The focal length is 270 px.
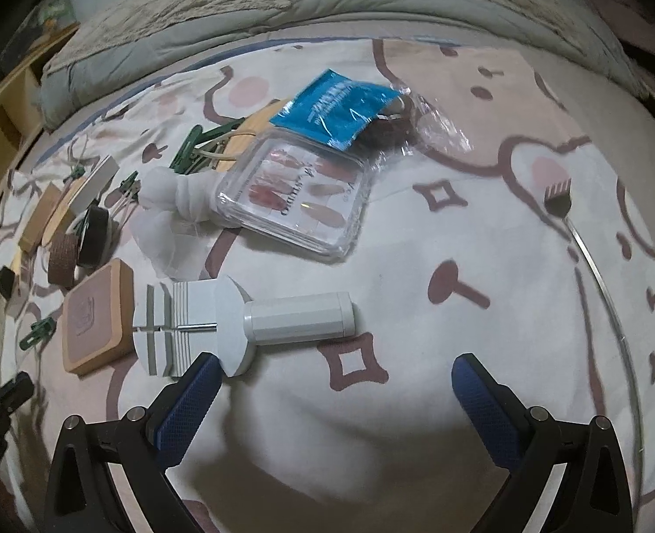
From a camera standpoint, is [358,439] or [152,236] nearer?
[358,439]

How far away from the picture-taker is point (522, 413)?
0.189ft

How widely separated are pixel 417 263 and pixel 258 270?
80mm

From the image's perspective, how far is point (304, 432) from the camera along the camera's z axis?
10.0cm

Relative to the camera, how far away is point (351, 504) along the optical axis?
83 mm

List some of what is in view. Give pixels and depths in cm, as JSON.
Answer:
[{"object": "bedsheet", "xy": [425, 248], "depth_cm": 13.4}]

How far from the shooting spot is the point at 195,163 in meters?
0.17

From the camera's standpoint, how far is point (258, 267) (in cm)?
13.7

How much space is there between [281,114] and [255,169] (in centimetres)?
5.6

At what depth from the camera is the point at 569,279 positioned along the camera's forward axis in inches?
4.44

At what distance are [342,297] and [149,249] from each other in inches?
4.30

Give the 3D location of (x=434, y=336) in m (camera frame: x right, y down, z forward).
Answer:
(0.049, 0.031, 0.114)

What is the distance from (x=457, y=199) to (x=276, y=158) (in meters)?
0.11

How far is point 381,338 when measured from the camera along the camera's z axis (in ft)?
0.38

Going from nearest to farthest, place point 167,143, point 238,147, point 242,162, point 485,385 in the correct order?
point 485,385
point 242,162
point 238,147
point 167,143

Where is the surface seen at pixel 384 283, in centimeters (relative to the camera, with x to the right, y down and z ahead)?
(2.7, 0.8, 12.8)

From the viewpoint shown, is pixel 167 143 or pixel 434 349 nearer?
pixel 434 349

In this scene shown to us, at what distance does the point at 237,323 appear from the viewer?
10.9cm
